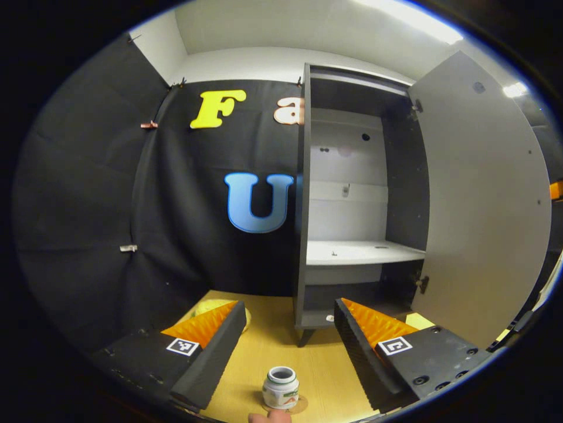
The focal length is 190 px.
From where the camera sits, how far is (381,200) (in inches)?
26.34

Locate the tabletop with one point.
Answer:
(319, 363)

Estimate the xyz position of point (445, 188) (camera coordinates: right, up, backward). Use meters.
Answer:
(0.404, 0.068, -0.330)

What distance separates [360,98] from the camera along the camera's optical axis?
1.734 feet

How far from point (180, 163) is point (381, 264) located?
107.0 centimetres

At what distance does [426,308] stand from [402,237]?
29.9 centimetres

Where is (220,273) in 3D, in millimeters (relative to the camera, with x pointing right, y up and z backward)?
(-306, -349, -856)

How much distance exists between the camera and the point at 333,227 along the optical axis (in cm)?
67.9

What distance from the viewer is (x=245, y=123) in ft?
2.855

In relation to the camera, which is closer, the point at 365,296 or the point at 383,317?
the point at 383,317

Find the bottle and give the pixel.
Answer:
[280,388]

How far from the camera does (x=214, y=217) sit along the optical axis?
84.8 cm

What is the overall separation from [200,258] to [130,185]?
557mm

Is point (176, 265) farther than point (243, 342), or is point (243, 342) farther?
point (176, 265)

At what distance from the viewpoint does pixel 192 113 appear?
833mm

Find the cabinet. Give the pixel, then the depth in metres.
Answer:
(360, 200), 0.672 metres

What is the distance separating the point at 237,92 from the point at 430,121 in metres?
0.994

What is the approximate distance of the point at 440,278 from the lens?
310mm

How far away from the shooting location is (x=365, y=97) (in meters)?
0.509

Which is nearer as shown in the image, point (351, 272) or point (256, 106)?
point (351, 272)

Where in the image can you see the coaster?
(299, 406)
